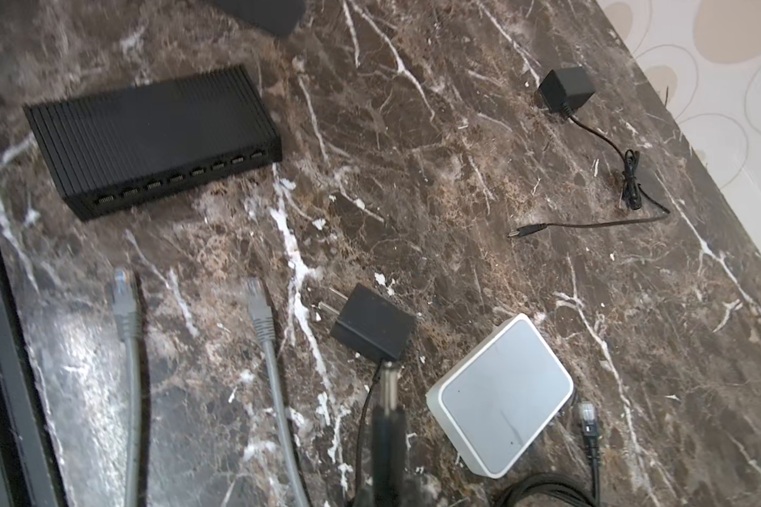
In a left-right mirrored copy of the photo, which side of the black adapter is the black switch on, left or right? -> right
Measuring distance in pixels from the image's bottom edge, which of the black switch or the rail-side plug located at (123, 295) is closer? -> the rail-side plug
To centre the white box located at (503, 391) in the photo, should the camera be panned left or right? -> right
Suppose the image is rotated so its right edge becomes the top edge. Would the rail-side plug located at (123, 295) be above or below the inner plug located at (259, 309)? -> below
In a photo editor, should I drag the black adapter right or left to bring it horizontally closer to the rail-side plug located at (123, 295)? -> left
If someone claimed the black adapter is smaller than the black switch, would they be in error? -> no
